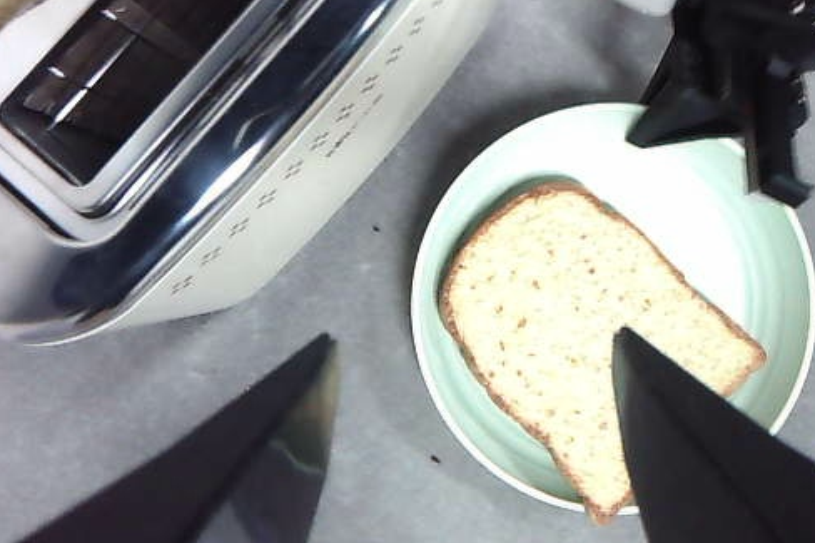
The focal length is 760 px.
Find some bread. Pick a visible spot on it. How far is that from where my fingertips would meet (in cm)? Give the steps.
Where the fingertips would meet: pixel (482, 351), depth: about 12.3 cm
Bread: pixel (555, 273), depth: about 37.2 cm
Forward = object depth - fingertip depth = 37.2 - 12.3 = 24.9 cm
Right of the fingertips: about 3.8 cm
Down from the fingertips: about 2.1 cm
Straight-line distance = sqrt(forward^2 + right^2 + down^2) = sqrt(24.9^2 + 3.8^2 + 2.1^2) = 25.3 cm
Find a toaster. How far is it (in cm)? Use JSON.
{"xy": [161, 127], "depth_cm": 23.0}
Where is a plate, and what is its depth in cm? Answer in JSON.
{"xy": [737, 243], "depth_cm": 40.1}
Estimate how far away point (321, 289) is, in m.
0.406
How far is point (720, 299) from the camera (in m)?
0.400
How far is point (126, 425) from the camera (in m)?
0.395
